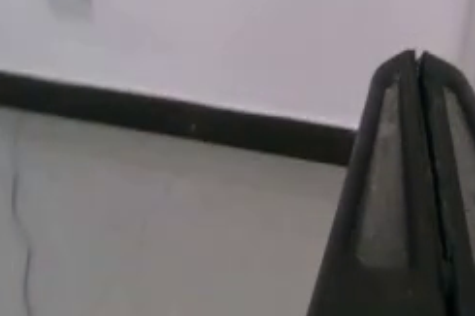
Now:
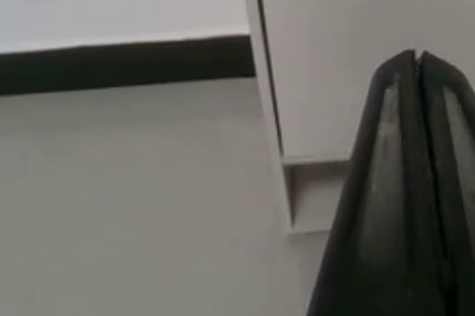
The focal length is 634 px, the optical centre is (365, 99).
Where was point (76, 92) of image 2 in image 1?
[273, 154]
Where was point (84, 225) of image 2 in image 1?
[260, 266]
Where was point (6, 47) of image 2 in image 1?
[233, 104]
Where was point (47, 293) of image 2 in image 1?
[221, 315]
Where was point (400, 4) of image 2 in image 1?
out of view
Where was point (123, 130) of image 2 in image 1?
[305, 195]
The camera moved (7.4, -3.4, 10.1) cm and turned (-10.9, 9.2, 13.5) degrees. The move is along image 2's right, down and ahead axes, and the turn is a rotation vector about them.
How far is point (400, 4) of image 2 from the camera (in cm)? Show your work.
In image 1: out of view, so can't triangulate
Estimated depth ≈ 41.6 cm
